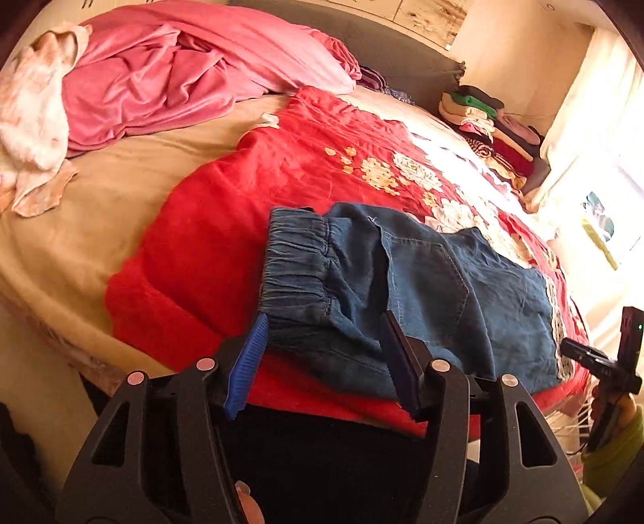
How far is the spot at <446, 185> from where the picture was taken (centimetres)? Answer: ~44.3 cm
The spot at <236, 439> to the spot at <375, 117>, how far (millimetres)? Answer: ~781 mm
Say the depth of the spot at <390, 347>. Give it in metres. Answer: ~0.093 m
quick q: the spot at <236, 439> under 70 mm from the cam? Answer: no
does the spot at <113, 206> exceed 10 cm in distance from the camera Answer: yes
